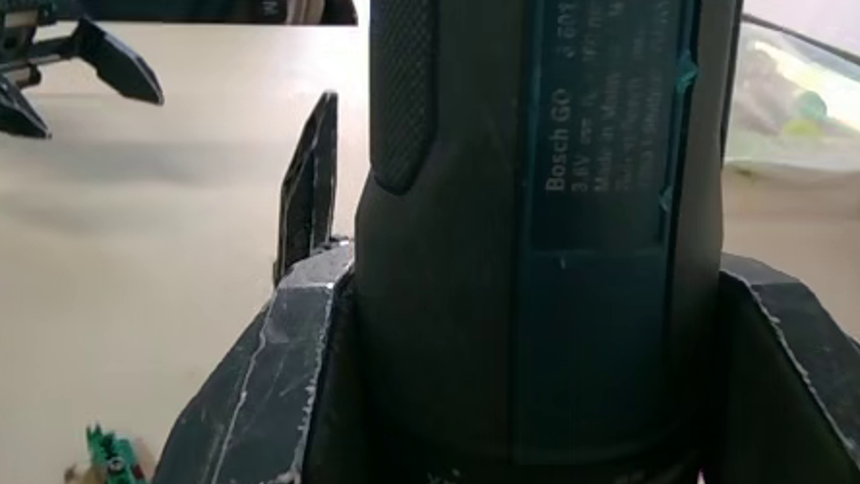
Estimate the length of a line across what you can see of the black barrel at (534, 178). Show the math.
True size ~ 3.2 cm
Endpoints: (368, 173), (718, 184)
Size in pixels = sqrt((718 - 368)**2 + (184 - 173)**2) = 350 px
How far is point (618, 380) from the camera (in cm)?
6.9
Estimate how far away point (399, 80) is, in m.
0.066
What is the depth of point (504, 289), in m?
0.066
